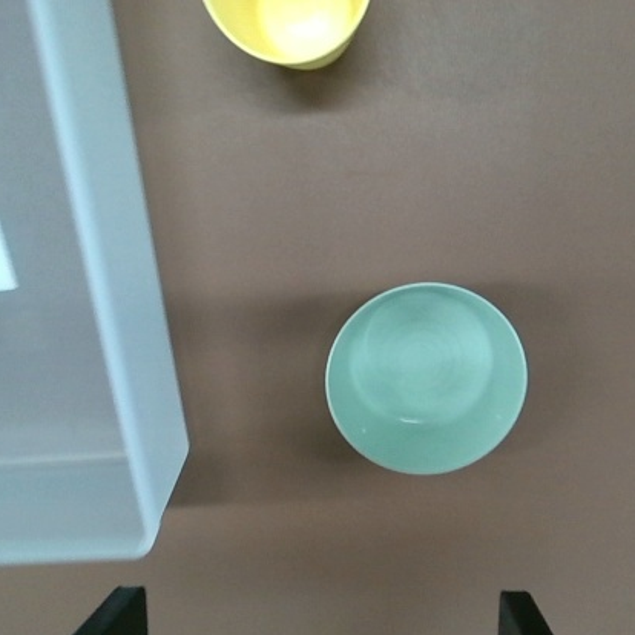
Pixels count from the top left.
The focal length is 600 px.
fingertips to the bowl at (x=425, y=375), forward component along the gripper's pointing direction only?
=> Approximately 24.7 centimeters.
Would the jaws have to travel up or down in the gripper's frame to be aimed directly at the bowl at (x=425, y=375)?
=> Up.
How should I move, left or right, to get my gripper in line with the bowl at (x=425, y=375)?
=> Right.
